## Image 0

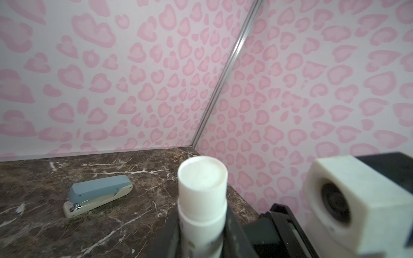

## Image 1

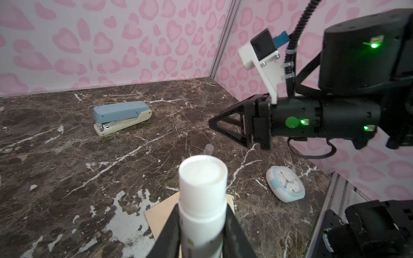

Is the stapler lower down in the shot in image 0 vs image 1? yes
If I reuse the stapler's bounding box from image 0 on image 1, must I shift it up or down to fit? up
